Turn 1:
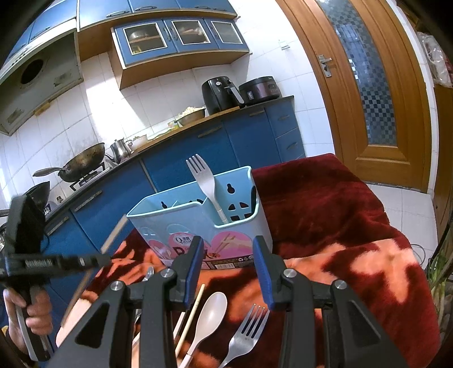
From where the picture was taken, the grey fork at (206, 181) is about 8.9 in away.
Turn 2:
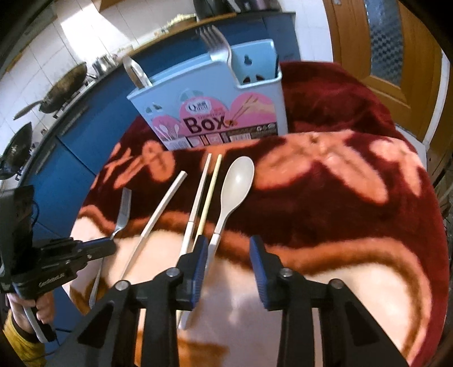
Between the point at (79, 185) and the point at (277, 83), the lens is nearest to the point at (277, 83).
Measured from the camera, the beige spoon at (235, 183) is 6.3 in away.
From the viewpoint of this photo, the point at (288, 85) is 10.0 in away.
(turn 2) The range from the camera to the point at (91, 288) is 6.2 in.
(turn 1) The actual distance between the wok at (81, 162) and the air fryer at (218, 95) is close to 36.3 in.
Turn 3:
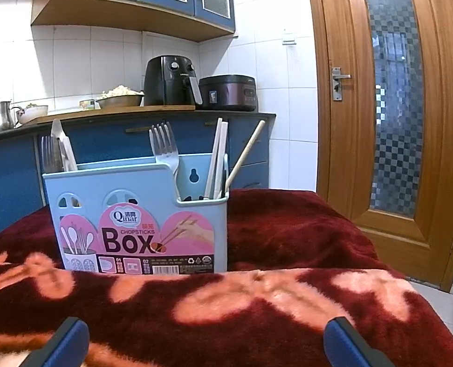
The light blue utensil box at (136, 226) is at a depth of 9.9 in.
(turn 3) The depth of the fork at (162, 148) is 11.7 in.
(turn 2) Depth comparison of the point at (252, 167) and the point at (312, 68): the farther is the point at (312, 68).
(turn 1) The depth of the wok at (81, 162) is 23.1 in.
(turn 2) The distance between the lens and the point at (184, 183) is 7.7 in.
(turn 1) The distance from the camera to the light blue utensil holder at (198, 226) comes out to 7.5 in.
